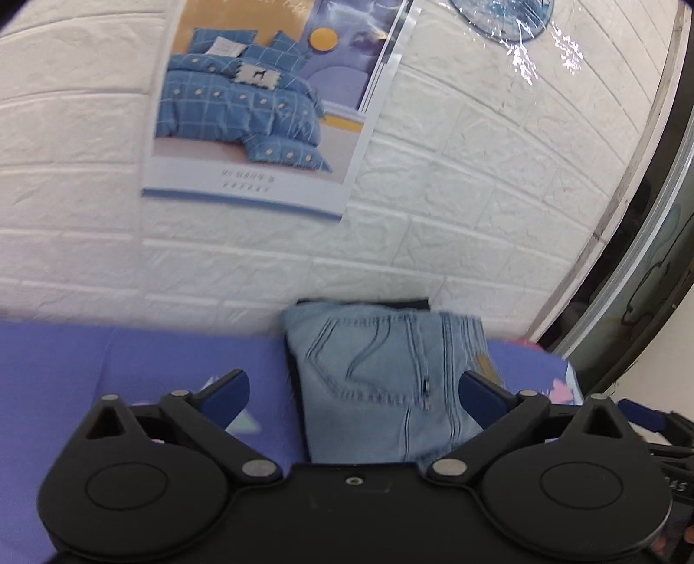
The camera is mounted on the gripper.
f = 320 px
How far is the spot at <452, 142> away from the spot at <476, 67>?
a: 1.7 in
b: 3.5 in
b
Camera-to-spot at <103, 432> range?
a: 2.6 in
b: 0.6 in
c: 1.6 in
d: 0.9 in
a
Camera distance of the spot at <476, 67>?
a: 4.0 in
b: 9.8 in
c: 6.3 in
b
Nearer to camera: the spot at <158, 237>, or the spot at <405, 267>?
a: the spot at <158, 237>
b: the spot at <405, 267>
a
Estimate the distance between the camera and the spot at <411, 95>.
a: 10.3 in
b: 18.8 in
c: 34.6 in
a
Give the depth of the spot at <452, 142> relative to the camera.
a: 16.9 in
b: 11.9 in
b
